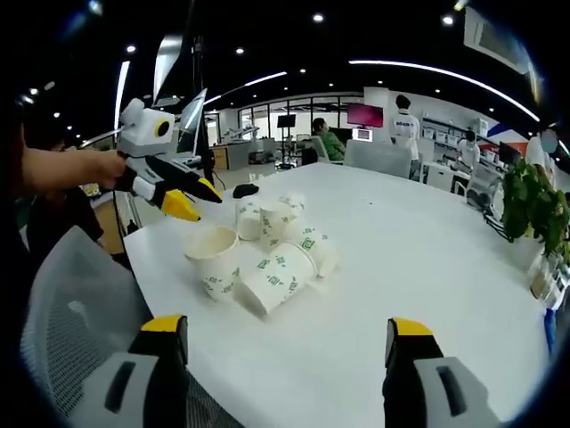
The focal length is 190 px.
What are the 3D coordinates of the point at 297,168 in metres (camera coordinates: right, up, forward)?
(0.070, 0.356, 1.046)

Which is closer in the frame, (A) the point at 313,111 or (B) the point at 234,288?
(B) the point at 234,288

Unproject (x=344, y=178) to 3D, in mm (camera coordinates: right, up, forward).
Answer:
(278, 241, 841)

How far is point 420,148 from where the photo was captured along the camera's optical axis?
1.910 meters

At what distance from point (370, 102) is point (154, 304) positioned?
5.020 meters

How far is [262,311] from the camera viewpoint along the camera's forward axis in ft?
0.770

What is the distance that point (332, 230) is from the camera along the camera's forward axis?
419 millimetres

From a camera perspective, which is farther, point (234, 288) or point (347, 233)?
point (347, 233)

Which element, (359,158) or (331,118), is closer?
(359,158)

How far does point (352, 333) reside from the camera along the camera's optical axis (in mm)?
197

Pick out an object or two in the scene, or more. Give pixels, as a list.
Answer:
- mesh chair (71, 303)

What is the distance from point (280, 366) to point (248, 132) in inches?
211.53

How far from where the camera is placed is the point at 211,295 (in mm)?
243

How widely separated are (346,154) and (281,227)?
1.029m

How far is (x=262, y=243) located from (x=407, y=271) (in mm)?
280

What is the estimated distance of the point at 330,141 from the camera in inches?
80.72

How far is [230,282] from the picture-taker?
230mm

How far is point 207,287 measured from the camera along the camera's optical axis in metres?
0.232
